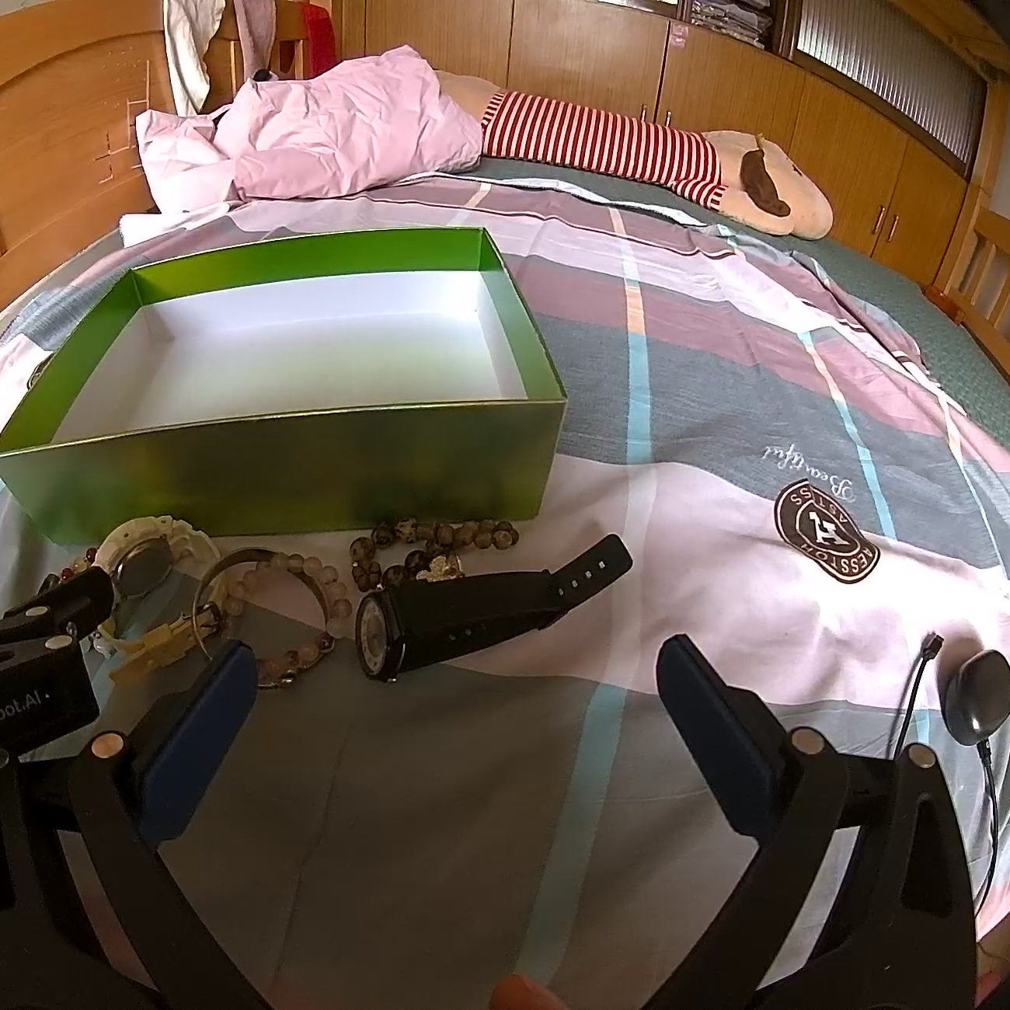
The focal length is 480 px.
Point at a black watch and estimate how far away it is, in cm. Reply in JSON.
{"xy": [408, 625], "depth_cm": 15.7}
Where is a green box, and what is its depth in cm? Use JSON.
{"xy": [235, 391], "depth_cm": 28.3}
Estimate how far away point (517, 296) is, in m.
0.228
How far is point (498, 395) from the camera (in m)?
0.287
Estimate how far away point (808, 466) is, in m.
0.264
